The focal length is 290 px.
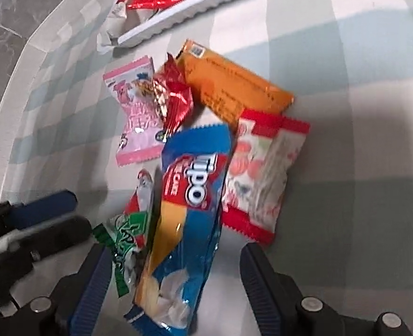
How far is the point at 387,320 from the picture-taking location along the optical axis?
64 mm

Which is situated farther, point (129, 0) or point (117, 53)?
point (117, 53)

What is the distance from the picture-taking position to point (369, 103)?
13.4 cm

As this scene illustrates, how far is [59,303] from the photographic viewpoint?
0.071 metres

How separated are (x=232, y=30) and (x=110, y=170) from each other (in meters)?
0.163

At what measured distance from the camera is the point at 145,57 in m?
0.262

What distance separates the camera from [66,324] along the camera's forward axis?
6.4 centimetres

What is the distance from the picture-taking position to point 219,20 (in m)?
0.224

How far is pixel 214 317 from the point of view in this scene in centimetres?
15.0

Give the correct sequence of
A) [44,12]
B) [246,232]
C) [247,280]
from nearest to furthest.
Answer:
[247,280], [246,232], [44,12]

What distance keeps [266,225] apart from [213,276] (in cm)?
4.5

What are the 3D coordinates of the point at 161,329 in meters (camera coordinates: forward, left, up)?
(0.143, 0.023, -0.091)

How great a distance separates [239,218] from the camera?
0.157m

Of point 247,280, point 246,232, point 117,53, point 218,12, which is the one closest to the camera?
point 247,280

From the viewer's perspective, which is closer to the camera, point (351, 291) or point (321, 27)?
point (351, 291)

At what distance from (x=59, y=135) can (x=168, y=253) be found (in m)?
0.283

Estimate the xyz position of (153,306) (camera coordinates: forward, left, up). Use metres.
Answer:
(0.147, 0.029, -0.078)

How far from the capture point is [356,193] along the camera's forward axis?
0.127 meters

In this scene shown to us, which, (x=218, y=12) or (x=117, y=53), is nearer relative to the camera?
(x=218, y=12)

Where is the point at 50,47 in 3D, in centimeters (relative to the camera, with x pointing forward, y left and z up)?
(53.7, 34.2, 27.4)

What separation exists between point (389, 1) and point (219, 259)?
0.649ft

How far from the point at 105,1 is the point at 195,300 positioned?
1.558ft

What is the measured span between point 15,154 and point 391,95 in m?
0.563
